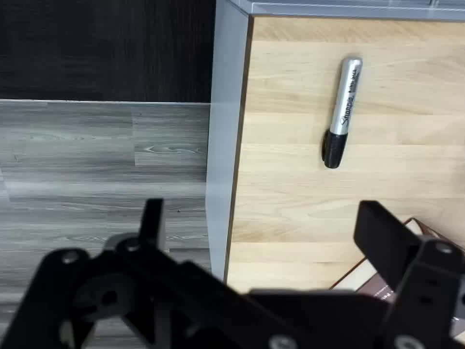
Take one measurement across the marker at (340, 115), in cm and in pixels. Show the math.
Real span ≈ 13.7 cm
Endpoints: (327, 167), (355, 57)
Span in the image = √((355 − 327)² + (167 − 57)²) = 114 px
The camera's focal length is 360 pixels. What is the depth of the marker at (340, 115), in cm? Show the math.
Depth = focal length × real span ÷ span in the image = 360 × 13.7 ÷ 114 = 43.3 cm
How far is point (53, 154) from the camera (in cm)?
139.6
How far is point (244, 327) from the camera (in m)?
0.073
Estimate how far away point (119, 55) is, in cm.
121.7
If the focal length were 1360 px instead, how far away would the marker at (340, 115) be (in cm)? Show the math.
Depth = focal length × real span ÷ span in the image = 1360 × 13.7 ÷ 114 = 163.4 cm
